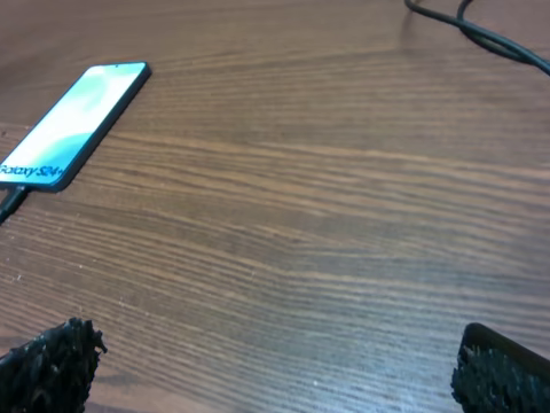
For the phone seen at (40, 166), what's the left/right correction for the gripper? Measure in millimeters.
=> Left 187 mm.
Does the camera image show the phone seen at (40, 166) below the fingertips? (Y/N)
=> N.
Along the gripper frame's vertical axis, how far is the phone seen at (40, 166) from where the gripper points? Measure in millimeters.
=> Down 20 mm.
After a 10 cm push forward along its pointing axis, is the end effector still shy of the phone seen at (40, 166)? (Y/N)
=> Y.
